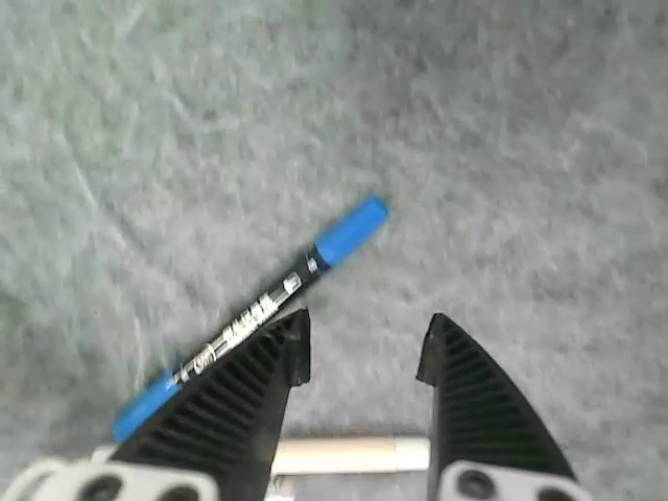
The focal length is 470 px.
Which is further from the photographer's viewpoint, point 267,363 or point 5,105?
point 5,105

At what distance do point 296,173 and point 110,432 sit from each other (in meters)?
0.139

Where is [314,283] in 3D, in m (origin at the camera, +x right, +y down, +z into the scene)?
(-0.010, 0.011, 0.166)

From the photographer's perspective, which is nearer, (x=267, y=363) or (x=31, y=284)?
(x=267, y=363)

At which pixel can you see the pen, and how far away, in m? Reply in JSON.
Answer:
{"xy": [251, 313], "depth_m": 0.174}

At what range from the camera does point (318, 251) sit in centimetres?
15.7

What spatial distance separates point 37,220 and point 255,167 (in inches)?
3.29

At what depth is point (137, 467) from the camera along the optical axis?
0.076 meters

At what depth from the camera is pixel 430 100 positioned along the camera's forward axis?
146 millimetres

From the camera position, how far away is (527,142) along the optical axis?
5.86 inches

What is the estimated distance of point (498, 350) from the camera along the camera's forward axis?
17.4cm

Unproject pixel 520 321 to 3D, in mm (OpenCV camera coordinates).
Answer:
(63, 26, 169)

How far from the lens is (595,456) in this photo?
186mm

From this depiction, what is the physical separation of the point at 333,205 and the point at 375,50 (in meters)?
0.050

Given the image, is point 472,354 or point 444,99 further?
point 444,99

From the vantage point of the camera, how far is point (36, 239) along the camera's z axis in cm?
17.3

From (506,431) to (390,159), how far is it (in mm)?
92

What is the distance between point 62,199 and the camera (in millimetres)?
166
